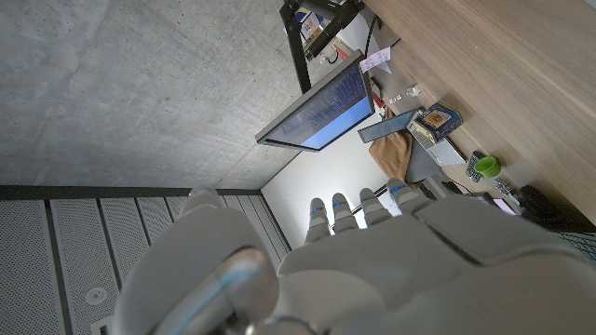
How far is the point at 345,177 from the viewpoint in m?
2.287

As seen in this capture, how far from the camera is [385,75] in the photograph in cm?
88.7

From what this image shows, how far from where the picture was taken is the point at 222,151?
168.1 centimetres

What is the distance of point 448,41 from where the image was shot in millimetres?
346

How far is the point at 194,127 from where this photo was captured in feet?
4.352

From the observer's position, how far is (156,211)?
1.499 meters

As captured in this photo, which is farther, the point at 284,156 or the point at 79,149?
the point at 284,156

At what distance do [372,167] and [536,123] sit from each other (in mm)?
1934

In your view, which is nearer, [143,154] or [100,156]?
[100,156]

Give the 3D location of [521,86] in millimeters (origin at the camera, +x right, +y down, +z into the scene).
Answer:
(301, -114, 279)

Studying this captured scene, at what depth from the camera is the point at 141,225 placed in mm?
1360

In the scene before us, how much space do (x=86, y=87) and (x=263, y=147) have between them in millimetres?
1253

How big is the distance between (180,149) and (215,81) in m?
0.537

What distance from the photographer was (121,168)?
50.19 inches

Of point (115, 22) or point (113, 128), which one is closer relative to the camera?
point (115, 22)

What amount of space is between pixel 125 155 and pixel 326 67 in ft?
4.616

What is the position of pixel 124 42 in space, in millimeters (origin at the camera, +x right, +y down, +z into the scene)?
(-681, -486, 805)

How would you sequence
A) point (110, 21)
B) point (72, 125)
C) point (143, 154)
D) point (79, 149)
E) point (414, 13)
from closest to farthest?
point (414, 13) < point (110, 21) < point (72, 125) < point (79, 149) < point (143, 154)

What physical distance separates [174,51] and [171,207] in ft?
3.597

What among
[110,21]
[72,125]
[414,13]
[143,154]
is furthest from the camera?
[143,154]

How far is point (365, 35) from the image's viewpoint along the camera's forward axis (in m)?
0.776

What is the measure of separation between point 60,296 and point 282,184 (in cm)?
191.2

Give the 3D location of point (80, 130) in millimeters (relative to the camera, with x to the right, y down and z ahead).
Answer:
(-1029, -204, 972)
